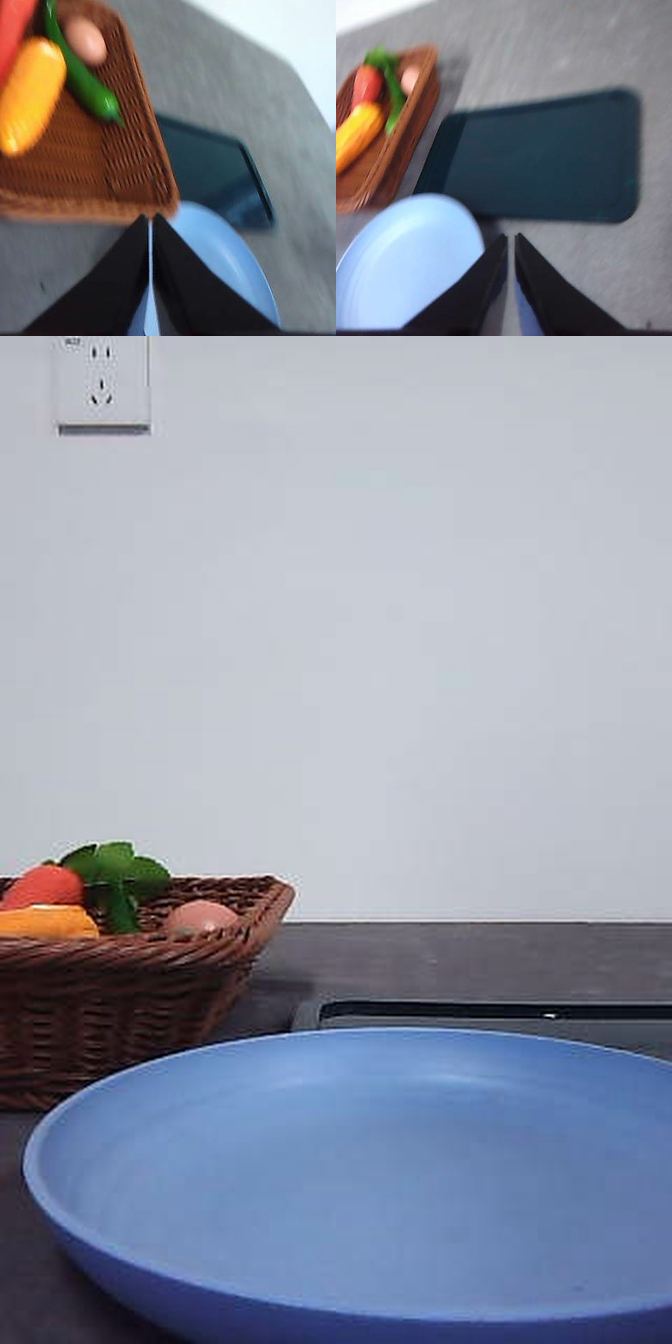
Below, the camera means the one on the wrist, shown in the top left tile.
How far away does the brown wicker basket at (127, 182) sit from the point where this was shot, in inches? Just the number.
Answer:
15.1
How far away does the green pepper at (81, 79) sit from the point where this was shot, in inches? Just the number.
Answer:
16.4
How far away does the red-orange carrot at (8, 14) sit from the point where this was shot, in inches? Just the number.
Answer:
14.4
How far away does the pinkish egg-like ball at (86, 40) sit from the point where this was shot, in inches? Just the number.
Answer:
17.7
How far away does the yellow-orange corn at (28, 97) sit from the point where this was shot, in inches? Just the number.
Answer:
12.7
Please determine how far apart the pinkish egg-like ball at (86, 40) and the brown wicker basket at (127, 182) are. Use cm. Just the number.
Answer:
17.6
